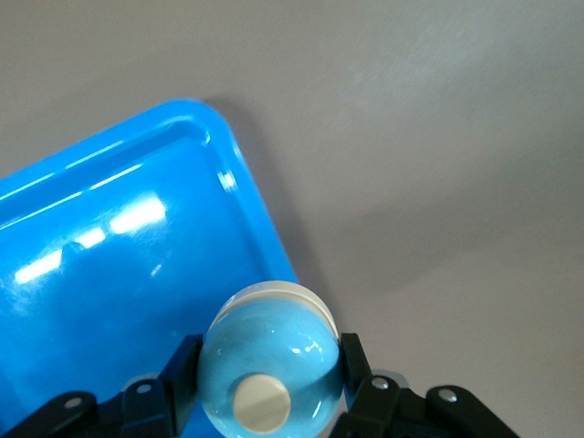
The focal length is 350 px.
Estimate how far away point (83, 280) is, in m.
0.285
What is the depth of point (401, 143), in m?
0.266
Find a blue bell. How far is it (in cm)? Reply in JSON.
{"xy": [269, 364], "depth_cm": 12.0}
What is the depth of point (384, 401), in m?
0.104
